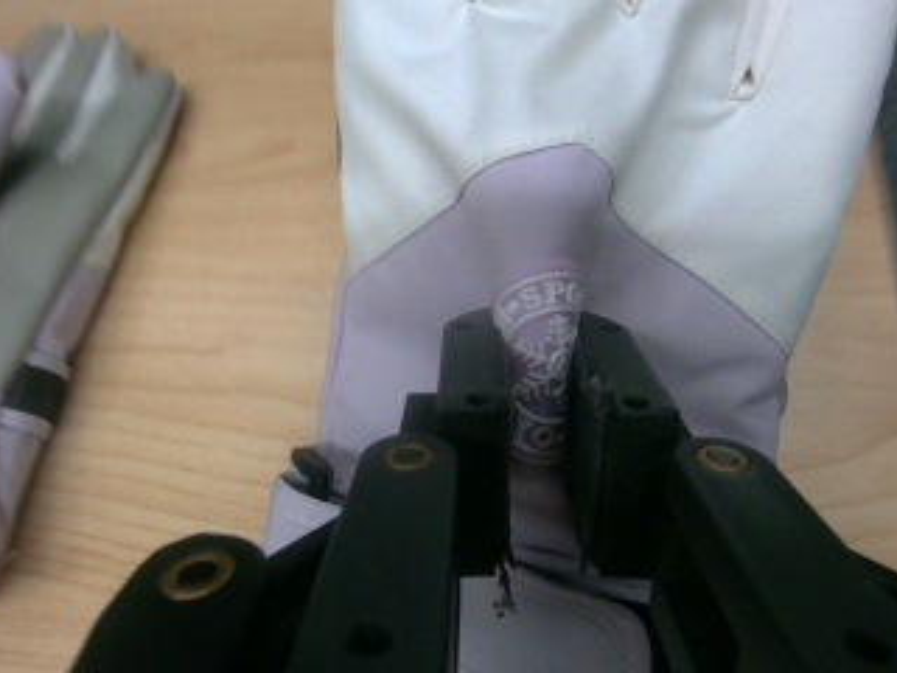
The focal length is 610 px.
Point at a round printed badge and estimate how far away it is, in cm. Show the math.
Position in the image: (539, 349)
Opposite edges: (538, 276), (538, 464)
Size in the image = 464 - 276 = 188 px
True size ≈ 2.9 cm
Depth = focal length * true size / size in the image = 610 * 2.9 / 188 = 9.4 cm
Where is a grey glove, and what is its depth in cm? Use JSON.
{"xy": [9, 281], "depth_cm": 20.7}
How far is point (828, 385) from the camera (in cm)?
18.4
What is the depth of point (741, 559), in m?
0.054
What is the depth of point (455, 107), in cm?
10.2
